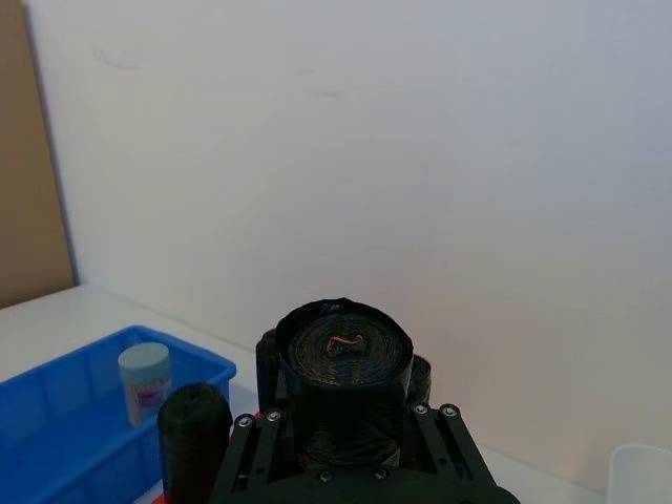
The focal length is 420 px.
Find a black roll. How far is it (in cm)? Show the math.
Position in the image: (347, 356)
Edge pixels: (286, 381), (408, 381)
Size in the image = 408 − 286 = 122 px
Real size ≈ 3.9 cm
Depth = focal length × real size ÷ size in the image = 420 × 3.9 ÷ 122 = 13.4 cm
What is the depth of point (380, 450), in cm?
13.8
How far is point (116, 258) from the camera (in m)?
0.727
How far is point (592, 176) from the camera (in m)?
0.320
